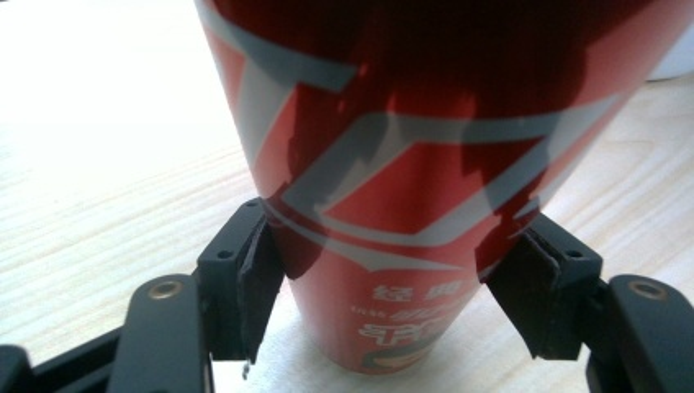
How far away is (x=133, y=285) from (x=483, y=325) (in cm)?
14.5

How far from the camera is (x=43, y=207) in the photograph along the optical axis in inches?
6.80

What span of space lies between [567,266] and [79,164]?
22.3 cm

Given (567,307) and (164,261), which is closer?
(567,307)

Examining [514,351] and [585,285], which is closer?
[585,285]

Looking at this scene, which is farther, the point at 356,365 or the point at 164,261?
the point at 164,261

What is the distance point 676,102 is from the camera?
0.687ft

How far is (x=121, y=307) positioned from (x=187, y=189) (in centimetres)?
6.1

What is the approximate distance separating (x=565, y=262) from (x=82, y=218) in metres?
0.197

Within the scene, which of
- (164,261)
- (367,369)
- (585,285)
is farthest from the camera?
(164,261)

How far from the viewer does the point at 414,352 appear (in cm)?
9.4

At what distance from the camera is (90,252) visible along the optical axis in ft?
0.520

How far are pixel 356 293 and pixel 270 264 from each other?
2.5 centimetres

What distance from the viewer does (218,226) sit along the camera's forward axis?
165 millimetres

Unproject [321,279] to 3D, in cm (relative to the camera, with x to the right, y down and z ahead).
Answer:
(-0.5, 1.7, 7.2)

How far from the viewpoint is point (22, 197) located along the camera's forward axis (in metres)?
0.176

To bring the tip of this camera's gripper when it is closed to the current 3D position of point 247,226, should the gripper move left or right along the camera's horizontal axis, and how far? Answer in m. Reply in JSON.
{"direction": "left", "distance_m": 0.032}

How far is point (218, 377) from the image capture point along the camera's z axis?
0.127m

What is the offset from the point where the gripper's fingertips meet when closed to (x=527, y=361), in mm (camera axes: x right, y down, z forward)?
(57, 53, 17)

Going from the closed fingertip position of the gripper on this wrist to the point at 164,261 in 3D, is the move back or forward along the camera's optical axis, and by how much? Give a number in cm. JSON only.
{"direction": "forward", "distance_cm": 4.2}

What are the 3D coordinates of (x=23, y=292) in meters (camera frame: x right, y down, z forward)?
(-0.136, 0.040, 0.149)

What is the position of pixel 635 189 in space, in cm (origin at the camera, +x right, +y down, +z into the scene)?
(14.3, -0.4, 17.4)

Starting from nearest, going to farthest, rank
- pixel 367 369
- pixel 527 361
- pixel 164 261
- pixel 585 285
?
pixel 585 285
pixel 367 369
pixel 527 361
pixel 164 261

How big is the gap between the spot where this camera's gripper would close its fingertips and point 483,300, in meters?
0.065

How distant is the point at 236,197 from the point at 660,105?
0.247m

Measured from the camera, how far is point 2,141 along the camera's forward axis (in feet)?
0.650

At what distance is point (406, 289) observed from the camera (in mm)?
67
